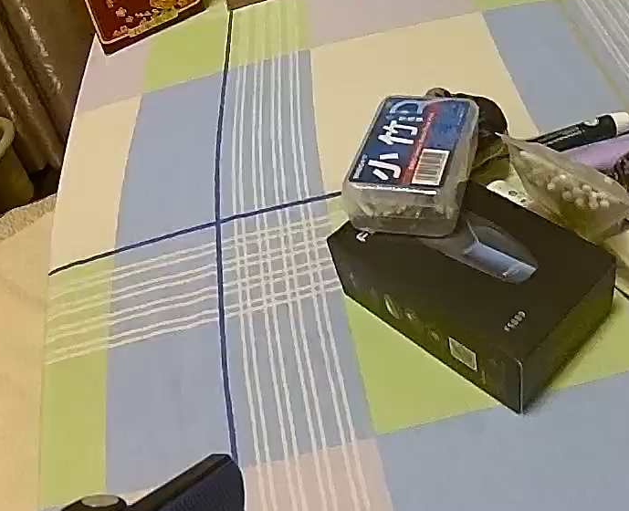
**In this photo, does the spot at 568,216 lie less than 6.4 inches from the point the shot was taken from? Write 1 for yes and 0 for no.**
0

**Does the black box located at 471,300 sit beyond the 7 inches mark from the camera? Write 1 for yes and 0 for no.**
1

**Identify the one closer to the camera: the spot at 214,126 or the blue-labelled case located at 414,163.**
The closer one is the blue-labelled case located at 414,163.

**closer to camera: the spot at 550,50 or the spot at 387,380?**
Going with the spot at 387,380.

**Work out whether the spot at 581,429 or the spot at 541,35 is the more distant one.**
The spot at 541,35.

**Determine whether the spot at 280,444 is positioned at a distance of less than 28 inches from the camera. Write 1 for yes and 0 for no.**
1

